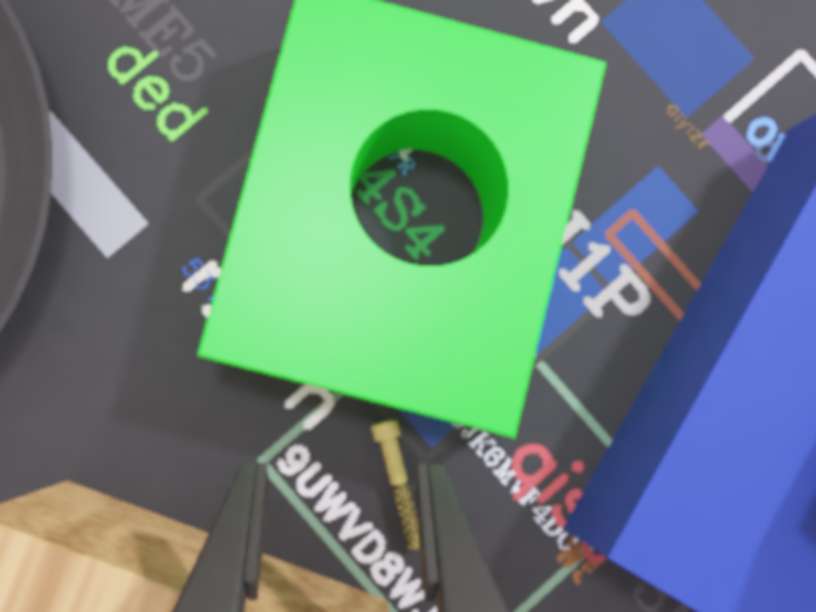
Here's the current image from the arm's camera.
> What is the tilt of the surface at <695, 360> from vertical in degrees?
0
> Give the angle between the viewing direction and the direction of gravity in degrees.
9
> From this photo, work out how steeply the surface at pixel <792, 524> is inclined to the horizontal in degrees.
0
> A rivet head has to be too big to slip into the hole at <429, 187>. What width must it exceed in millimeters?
34
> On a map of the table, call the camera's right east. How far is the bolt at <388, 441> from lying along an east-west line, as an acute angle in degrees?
75
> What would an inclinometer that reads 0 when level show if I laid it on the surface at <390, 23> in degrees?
0
